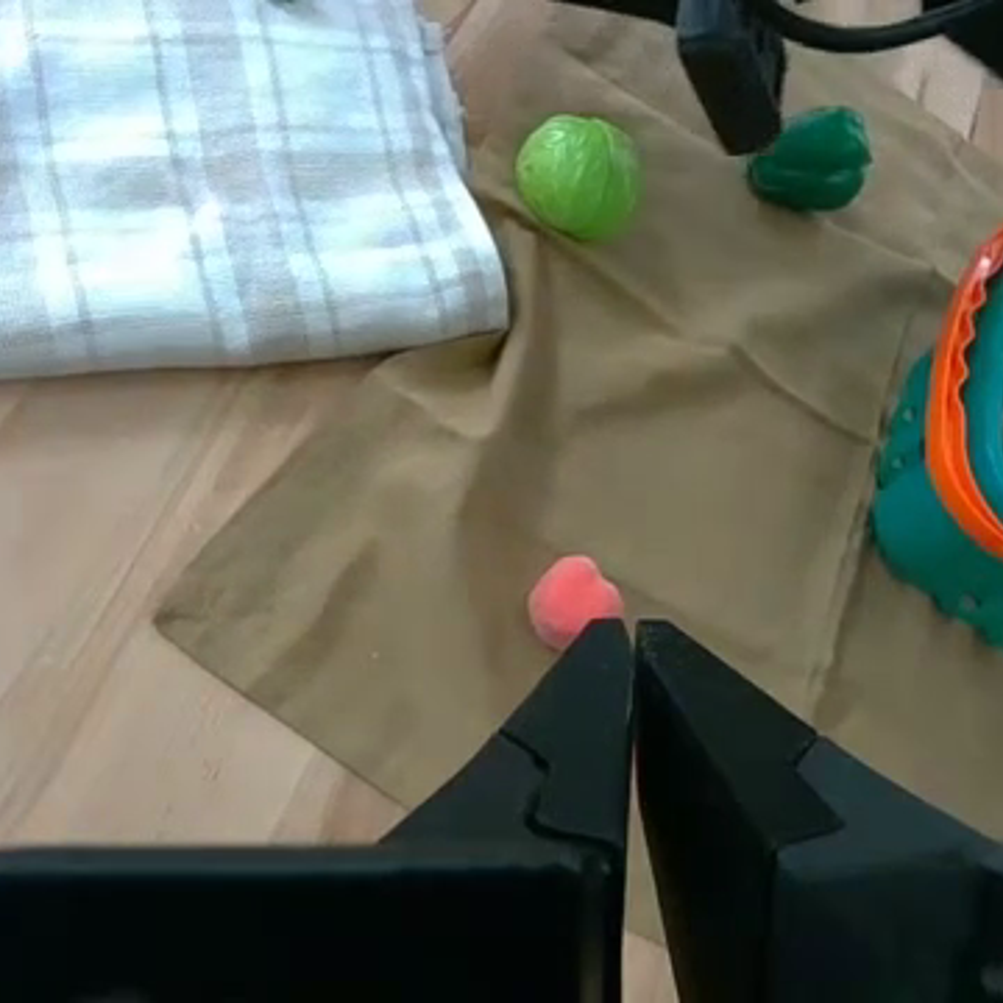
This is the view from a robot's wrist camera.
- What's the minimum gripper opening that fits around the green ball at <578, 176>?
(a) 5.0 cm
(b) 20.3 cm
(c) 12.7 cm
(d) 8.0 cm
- (a) 5.0 cm
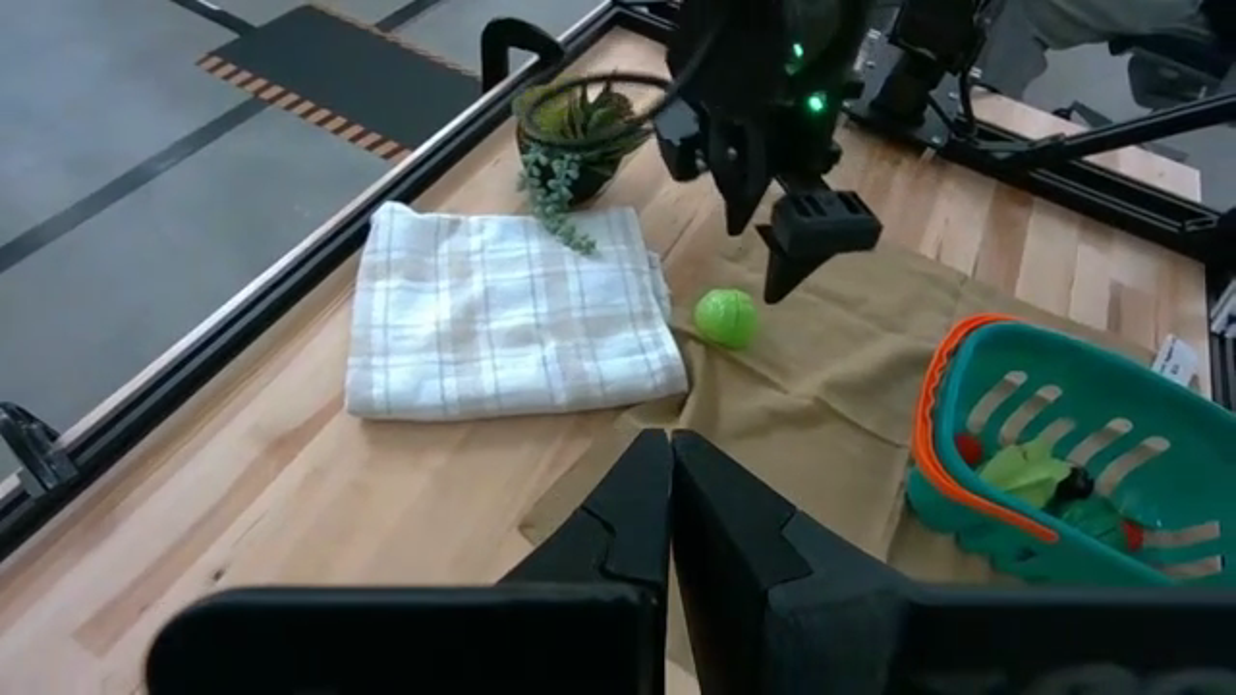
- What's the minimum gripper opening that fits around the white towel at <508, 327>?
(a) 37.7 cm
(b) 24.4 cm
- (b) 24.4 cm
